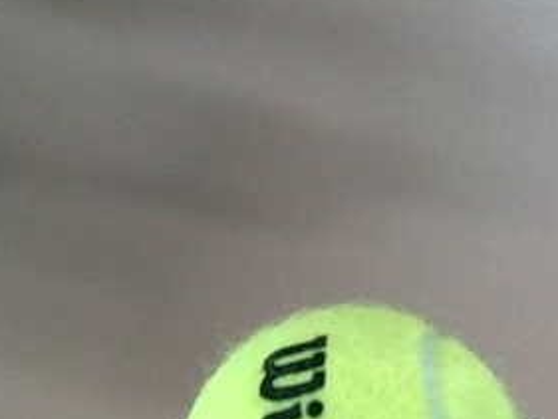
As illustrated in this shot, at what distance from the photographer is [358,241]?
442 mm

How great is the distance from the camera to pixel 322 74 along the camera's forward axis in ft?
1.36

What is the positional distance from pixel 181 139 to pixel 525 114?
0.631ft

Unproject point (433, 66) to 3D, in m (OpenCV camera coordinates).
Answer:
(0.082, -0.076, 0.399)

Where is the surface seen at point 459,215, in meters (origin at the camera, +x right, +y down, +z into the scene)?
(0.101, 0.003, 0.423)

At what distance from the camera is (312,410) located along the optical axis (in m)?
0.12

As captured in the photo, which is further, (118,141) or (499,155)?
(118,141)

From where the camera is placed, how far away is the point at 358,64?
1.343 feet

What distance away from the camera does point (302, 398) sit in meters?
0.12

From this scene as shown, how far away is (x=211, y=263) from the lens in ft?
1.54

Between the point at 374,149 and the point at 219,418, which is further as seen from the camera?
the point at 374,149

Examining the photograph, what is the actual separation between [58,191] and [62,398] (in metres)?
0.14

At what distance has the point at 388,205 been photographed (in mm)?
431

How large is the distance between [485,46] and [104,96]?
214 millimetres

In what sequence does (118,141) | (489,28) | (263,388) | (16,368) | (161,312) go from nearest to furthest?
(263,388)
(489,28)
(118,141)
(161,312)
(16,368)

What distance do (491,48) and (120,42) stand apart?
0.20 meters

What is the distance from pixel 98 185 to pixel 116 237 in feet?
0.11

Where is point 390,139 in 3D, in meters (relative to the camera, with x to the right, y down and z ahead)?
(0.061, -0.038, 0.418)

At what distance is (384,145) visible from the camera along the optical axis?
420mm

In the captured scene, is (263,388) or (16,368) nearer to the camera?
(263,388)

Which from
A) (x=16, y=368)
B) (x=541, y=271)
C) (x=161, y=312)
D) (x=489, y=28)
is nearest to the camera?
(x=489, y=28)

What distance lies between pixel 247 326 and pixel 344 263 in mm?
75

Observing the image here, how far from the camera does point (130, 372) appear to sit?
507 millimetres
